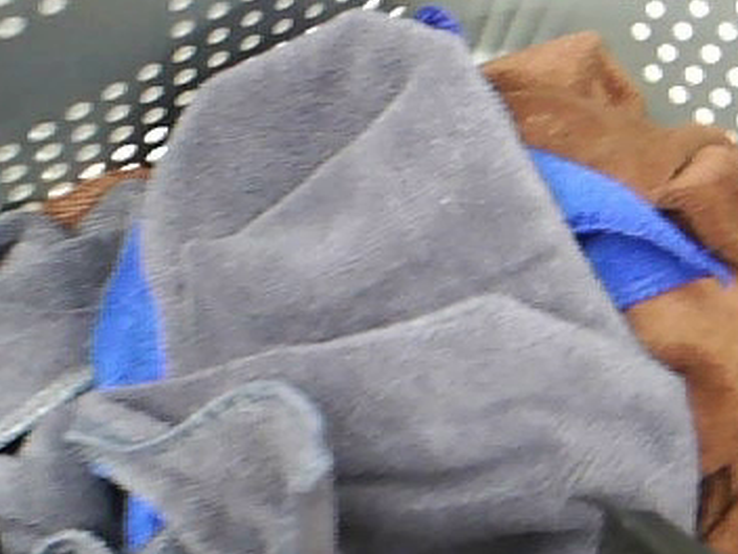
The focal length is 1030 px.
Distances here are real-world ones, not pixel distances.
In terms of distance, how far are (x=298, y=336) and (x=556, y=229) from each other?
0.190 ft

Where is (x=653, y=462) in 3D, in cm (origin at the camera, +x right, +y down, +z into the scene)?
(5.5, 3.6, 20.6)

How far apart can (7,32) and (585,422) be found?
0.141 meters

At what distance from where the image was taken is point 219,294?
0.723 ft

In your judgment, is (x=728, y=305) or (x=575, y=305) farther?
(x=728, y=305)

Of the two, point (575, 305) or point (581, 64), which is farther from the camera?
point (581, 64)

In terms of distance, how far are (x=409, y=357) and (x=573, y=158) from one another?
88 mm

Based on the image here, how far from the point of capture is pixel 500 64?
1.018 ft

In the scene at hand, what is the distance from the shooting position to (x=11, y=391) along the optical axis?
0.237 metres

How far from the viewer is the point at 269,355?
0.686 feet

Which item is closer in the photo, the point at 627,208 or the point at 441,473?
the point at 441,473

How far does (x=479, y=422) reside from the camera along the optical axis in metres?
0.205

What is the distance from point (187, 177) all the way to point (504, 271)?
7.5 cm

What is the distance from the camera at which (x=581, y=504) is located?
20.0cm

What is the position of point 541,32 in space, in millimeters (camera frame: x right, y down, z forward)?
(55, -79, 344)

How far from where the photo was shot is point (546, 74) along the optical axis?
0.306 m

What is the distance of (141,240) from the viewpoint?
23.5 centimetres

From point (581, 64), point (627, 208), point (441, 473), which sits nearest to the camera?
point (441, 473)

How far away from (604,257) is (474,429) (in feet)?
0.205

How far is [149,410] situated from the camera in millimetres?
213

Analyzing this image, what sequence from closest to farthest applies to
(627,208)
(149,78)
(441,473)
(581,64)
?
(441,473) → (627,208) → (149,78) → (581,64)

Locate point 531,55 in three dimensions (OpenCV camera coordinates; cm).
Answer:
(4.7, -6.5, 31.2)

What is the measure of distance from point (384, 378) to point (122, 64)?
10.4 centimetres
